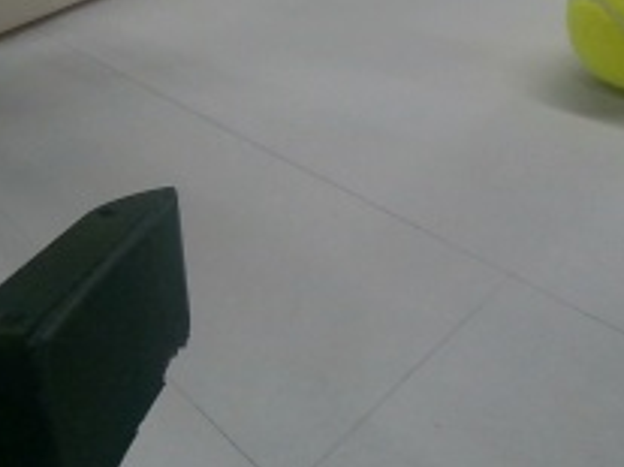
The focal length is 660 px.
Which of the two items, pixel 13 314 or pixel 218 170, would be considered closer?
pixel 13 314

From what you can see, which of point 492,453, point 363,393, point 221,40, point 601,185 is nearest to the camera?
point 492,453

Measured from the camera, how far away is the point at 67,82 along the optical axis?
36.3cm

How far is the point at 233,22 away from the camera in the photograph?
39.1cm

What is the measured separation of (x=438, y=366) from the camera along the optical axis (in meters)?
0.182

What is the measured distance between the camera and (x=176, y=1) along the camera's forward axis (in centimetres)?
43.3

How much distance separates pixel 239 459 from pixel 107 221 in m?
0.103

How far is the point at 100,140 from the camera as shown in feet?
1.021

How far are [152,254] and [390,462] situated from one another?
0.101 meters

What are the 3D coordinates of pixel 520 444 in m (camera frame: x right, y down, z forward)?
(0.052, 0.052, 0.160)

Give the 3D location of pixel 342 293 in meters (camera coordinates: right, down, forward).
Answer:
(0.010, 0.019, 0.210)

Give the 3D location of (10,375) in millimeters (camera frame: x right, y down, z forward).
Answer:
(-29, 14, 69)

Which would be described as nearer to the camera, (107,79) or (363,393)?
(363,393)

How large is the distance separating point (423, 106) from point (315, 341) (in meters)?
0.133

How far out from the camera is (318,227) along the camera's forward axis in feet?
0.778

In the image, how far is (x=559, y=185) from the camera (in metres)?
0.229

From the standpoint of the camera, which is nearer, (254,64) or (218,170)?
(218,170)

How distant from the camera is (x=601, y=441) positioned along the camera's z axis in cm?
15.6

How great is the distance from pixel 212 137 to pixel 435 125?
9.9cm

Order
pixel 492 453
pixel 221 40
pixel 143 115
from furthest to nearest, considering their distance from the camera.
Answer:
1. pixel 221 40
2. pixel 143 115
3. pixel 492 453

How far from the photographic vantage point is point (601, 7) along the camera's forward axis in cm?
23.6

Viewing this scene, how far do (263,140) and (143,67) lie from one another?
11.2 cm

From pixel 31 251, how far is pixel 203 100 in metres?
0.110
